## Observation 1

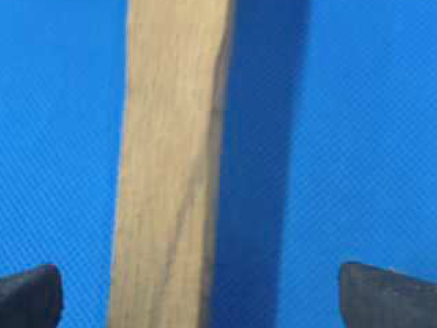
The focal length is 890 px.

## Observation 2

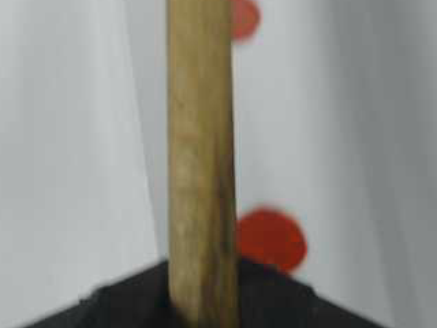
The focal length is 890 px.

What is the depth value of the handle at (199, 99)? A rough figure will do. 5 inches
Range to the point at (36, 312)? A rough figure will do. 9 inches
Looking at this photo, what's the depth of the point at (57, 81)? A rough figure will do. 10 inches
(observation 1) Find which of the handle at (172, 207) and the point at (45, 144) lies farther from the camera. the point at (45, 144)
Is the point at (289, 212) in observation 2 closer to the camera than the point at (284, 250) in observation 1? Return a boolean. false
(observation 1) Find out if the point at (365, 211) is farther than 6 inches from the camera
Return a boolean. true
